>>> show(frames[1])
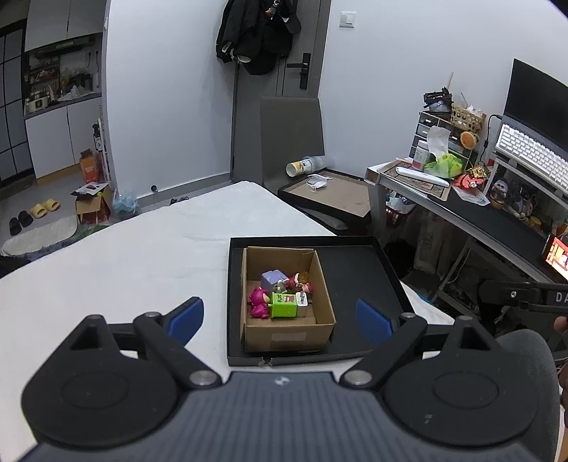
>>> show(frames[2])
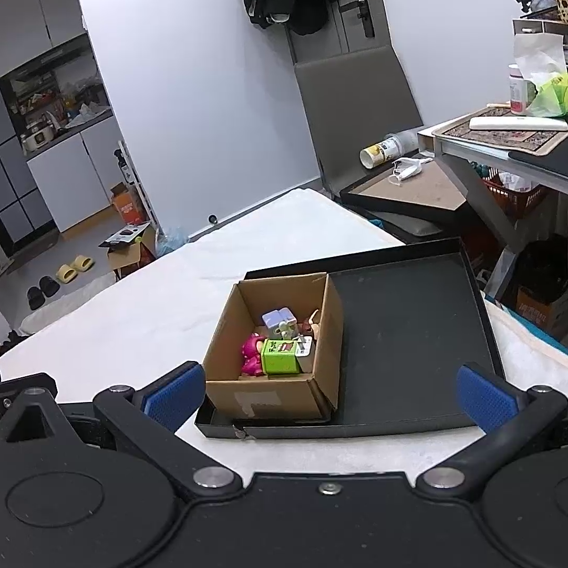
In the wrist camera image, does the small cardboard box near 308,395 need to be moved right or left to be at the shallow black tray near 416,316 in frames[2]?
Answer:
Right
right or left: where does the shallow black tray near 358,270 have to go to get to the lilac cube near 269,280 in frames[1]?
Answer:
Left
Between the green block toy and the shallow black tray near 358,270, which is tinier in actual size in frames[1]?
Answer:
The green block toy
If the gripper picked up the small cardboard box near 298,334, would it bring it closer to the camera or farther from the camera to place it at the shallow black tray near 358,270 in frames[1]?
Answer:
Farther
